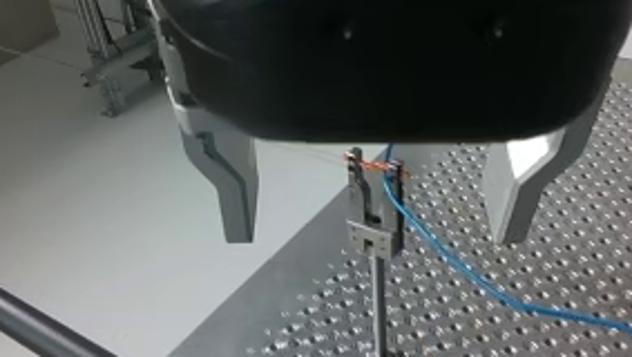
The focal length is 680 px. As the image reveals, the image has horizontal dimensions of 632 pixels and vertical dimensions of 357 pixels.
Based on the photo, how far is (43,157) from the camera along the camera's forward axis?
2085mm

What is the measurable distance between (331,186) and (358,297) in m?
1.308

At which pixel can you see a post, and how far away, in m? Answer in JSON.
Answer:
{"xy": [378, 304], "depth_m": 0.427}

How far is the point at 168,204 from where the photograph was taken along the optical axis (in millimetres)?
1822

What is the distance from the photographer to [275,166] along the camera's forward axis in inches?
75.30

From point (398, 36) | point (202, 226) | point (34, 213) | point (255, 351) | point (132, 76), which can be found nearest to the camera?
point (398, 36)

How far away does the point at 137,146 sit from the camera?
6.818 ft

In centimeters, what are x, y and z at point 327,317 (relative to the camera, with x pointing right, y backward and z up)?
(0.8, -49.8, -10.3)

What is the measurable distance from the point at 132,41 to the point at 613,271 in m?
1.968

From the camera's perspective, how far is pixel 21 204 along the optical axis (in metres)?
1.891

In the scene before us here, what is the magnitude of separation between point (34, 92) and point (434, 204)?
7.153ft

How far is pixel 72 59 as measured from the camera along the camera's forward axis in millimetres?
2646

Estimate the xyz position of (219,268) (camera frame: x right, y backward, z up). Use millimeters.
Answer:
(-226, -1598, -213)

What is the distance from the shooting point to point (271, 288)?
52.7 centimetres

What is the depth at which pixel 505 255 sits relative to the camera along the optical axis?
21.08 inches

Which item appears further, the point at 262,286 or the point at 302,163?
the point at 302,163

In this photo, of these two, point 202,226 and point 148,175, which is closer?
point 202,226

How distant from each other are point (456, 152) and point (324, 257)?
19.0cm
